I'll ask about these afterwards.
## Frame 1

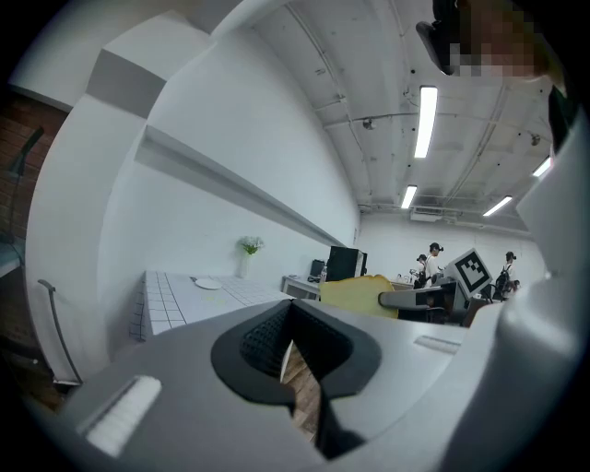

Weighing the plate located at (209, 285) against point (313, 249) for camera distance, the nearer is the plate located at (209, 285).
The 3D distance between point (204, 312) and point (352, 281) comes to 57 centimetres.
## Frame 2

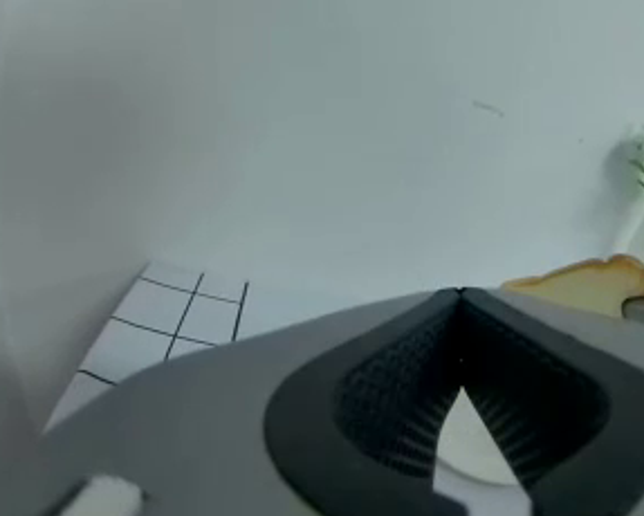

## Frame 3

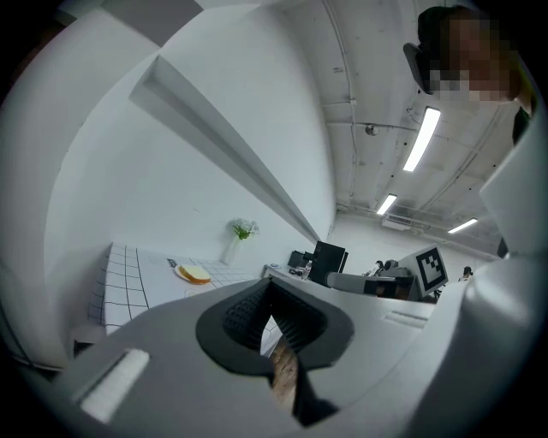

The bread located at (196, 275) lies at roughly 48 centimetres from the camera.
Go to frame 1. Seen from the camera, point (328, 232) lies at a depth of 215 centimetres.
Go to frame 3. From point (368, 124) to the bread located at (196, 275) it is 263 centimetres.
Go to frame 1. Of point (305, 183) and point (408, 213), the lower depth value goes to point (305, 183).
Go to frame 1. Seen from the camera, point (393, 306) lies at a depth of 18 centimetres.
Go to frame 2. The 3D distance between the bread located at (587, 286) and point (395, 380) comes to 20 centimetres.
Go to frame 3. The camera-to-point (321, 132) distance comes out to 161 centimetres.
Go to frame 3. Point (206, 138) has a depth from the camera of 59 centimetres.
